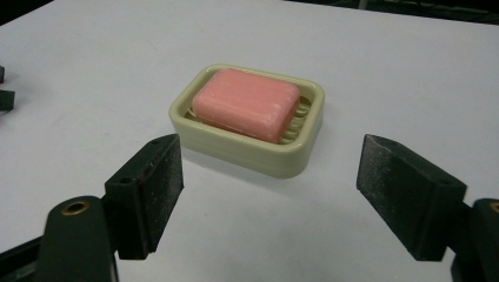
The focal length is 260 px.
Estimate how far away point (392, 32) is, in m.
0.32
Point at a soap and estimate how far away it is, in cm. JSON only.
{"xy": [247, 103], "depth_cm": 19.7}
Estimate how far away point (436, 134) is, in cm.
21.7
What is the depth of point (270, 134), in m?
0.19
